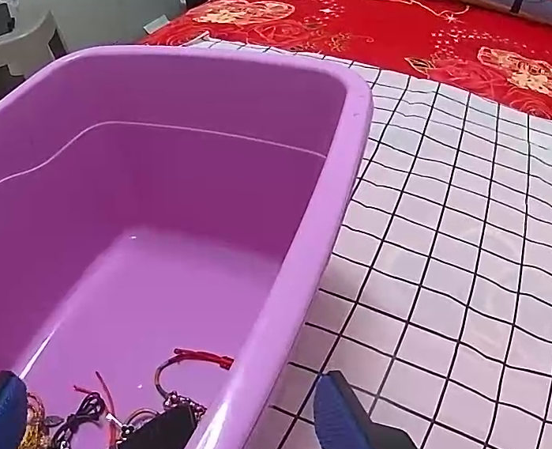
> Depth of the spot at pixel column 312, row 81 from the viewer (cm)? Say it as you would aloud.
thirty-one centimetres
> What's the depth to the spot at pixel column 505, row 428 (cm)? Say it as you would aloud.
thirty-two centimetres
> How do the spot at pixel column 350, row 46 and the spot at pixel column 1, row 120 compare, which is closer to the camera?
the spot at pixel column 1, row 120
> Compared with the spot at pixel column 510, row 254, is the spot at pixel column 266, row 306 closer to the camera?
yes
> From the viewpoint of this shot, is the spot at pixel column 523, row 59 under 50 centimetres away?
no
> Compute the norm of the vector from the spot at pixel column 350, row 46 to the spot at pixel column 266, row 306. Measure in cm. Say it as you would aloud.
seventy-two centimetres
